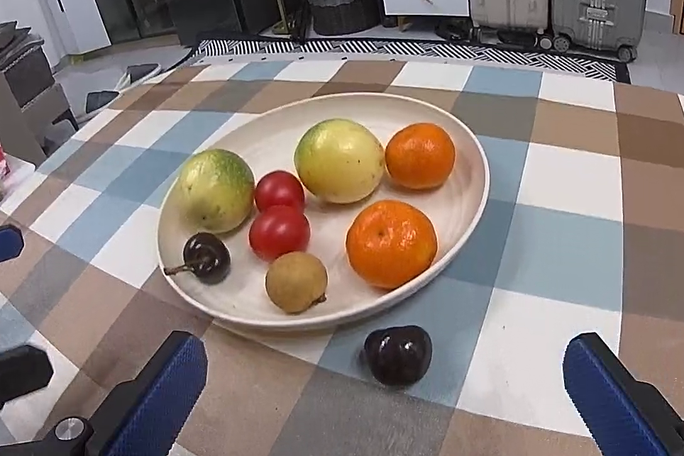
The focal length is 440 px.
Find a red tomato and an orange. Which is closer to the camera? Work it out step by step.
Red tomato: at (279, 232), depth ≈ 21.3 cm
Orange: at (421, 152), depth ≈ 23.7 cm
Comparison: 21.3 < 23.7
Answer: red tomato
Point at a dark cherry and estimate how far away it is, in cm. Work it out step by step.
Pixel: (398, 354)
Edges: (365, 360), (431, 353)
Size in the image = √((431 - 365)² + (360 - 353)²) = 66 px
True size ≈ 2.7 cm
Depth = focal length · true size / size in the image = 440 · 2.7 / 66 = 18.0 cm
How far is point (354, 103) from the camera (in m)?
0.31
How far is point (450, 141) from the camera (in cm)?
24.4
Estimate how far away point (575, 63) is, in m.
1.34
